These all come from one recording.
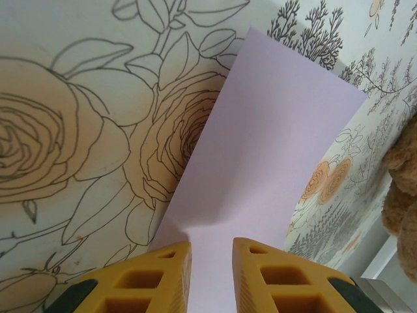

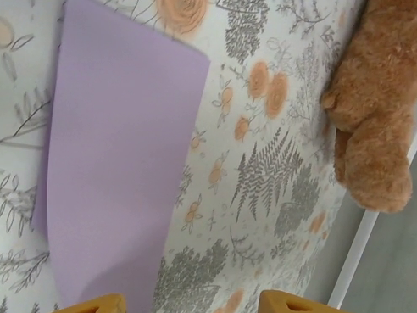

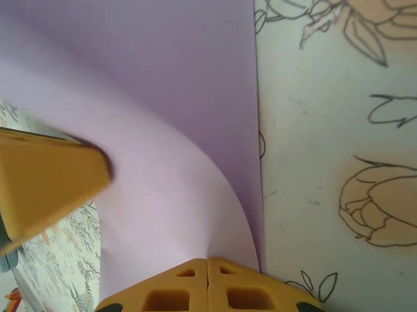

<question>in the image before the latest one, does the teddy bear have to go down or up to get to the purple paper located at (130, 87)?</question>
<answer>Down</answer>
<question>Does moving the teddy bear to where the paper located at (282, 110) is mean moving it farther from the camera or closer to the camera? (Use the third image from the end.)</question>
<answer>Closer</answer>
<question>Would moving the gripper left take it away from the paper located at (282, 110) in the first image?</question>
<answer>Yes</answer>
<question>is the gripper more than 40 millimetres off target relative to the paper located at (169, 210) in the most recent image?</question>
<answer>No</answer>
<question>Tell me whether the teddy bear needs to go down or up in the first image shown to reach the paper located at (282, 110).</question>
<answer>Up</answer>
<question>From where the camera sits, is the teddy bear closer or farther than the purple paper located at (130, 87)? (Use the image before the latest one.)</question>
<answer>Farther</answer>
